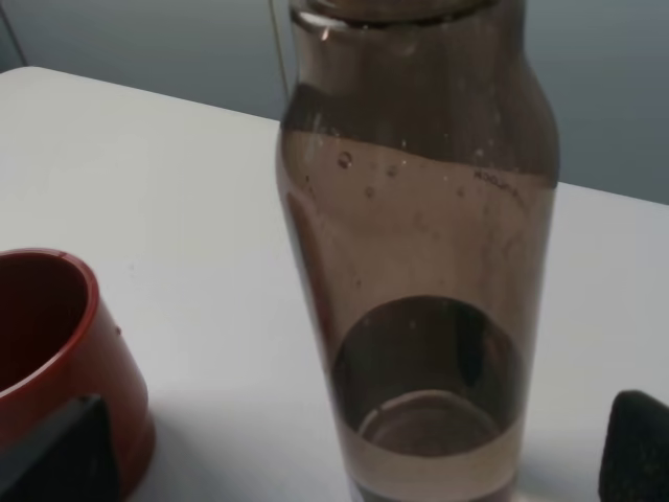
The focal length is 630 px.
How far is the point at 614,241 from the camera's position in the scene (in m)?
0.337

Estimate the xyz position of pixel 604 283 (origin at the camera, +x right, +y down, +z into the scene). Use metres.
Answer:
(0.136, 0.014, 0.316)

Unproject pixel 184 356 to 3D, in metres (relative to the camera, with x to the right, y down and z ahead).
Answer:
(-0.075, 0.051, 0.321)

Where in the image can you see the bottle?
[418, 261]

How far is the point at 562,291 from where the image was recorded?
317 mm

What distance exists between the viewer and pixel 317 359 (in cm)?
30.6

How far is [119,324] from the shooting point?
346 mm

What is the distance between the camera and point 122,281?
14.65 inches

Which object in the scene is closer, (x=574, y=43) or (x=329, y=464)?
(x=329, y=464)

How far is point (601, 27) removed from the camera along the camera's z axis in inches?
18.26

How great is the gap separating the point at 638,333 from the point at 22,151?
0.464 metres

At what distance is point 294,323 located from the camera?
0.326 m

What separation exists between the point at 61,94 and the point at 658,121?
1.673 ft

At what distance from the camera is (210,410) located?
29.3 cm

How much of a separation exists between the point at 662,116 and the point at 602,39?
0.248 ft

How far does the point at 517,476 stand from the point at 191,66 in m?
0.569

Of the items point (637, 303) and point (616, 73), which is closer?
point (637, 303)

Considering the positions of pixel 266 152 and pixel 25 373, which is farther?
pixel 266 152
